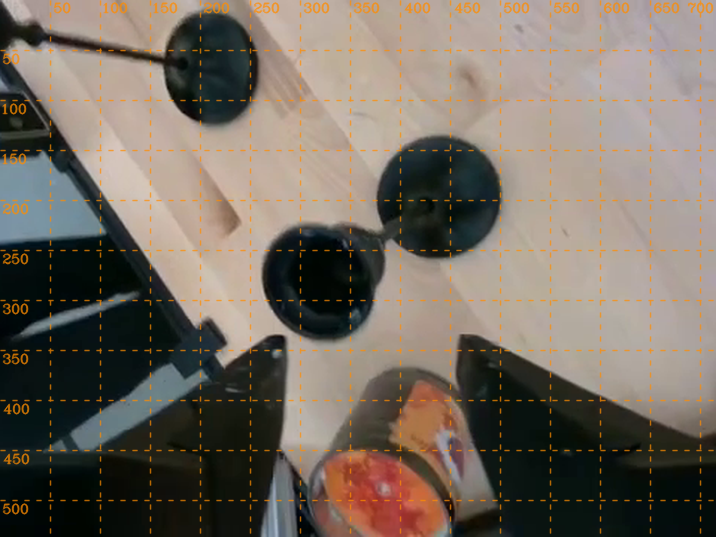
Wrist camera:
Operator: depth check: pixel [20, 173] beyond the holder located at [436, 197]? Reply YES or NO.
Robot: YES
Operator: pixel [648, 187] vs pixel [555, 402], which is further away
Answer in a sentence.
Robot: Comparing pixel [648, 187] with pixel [555, 402], the object at greater depth is pixel [648, 187].
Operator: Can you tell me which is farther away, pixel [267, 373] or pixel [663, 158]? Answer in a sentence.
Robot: Of the two, pixel [267, 373] and pixel [663, 158], the farther is pixel [663, 158].
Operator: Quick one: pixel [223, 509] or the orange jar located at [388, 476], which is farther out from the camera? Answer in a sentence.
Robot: Comparing pixel [223, 509] and the orange jar located at [388, 476], the more distant object is the orange jar located at [388, 476].
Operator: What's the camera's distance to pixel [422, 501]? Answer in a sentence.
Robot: Pixel [422, 501] appears at a camera distance of 9.4 inches.
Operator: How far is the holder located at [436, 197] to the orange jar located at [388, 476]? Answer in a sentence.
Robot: The Euclidean distance from the holder located at [436, 197] to the orange jar located at [388, 476] measures 5.8 inches.
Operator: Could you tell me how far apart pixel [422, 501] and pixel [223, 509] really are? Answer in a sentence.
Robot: Between pixel [422, 501] and pixel [223, 509], the distance is 7.9 inches.
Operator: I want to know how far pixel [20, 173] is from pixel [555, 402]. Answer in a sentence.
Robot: The estimated distance from pixel [555, 402] to pixel [20, 173] is 78.2 inches.
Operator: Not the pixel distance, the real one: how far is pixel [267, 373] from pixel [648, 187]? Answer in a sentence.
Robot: The distance from pixel [267, 373] to pixel [648, 187] is 9.2 inches.
